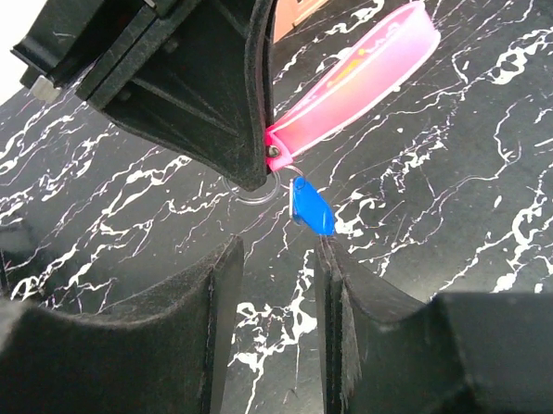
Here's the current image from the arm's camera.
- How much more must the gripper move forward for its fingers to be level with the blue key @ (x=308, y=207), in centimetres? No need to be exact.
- 3 centimetres forward.
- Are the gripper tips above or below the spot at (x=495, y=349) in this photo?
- The gripper tips appear above the spot at (x=495, y=349) in the photo.
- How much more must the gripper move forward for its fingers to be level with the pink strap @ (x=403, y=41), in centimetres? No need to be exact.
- Estimated 6 centimetres.
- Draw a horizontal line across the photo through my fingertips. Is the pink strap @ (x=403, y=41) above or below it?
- The pink strap @ (x=403, y=41) appears above the fingertips in the photo.
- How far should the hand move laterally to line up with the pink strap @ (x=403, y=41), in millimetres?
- 51 millimetres right, more or less.
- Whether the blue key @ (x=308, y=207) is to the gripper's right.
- yep
